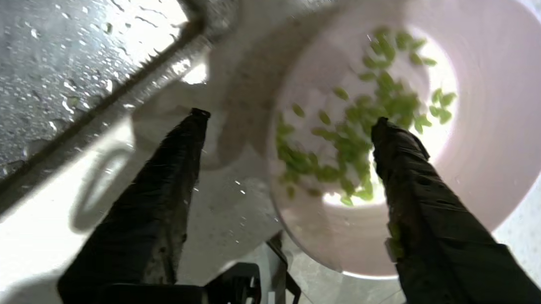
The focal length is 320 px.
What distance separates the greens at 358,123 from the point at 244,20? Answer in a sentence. I get 7.7 cm.
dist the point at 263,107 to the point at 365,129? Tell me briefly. approx 5.4 cm
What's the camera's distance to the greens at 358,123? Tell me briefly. Around 16.1 cm.
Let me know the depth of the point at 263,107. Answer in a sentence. The camera is 17.6 cm from the point at 263,107.
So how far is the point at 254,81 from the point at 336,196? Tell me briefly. approx 7.4 cm
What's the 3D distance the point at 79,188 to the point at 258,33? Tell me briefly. About 12.3 cm apart.
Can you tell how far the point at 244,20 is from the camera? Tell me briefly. Roughly 16.1 cm.
